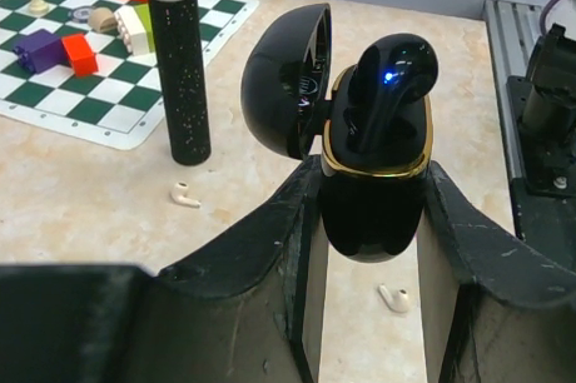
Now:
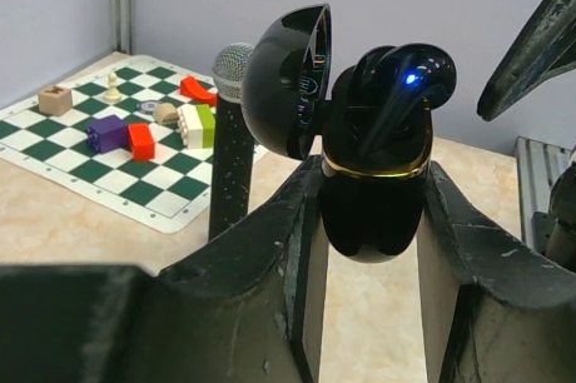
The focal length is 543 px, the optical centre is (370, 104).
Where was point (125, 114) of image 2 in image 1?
[57, 26]
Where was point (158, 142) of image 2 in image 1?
[99, 52]
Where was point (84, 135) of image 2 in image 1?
[14, 56]
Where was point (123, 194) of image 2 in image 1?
[70, 115]
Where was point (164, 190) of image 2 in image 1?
[115, 105]
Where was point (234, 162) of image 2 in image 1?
[183, 70]
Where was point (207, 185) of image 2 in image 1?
[160, 94]
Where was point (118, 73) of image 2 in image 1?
out of view
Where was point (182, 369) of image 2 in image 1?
on the gripper
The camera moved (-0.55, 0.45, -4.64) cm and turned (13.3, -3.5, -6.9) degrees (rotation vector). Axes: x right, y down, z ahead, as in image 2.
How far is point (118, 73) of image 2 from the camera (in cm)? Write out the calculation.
In image 1: out of view, so can't triangulate
Estimated depth ≈ 86.6 cm
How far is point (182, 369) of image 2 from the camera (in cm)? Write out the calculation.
In image 1: it moves with the camera, so can't triangulate
Estimated depth ≈ 4.7 cm
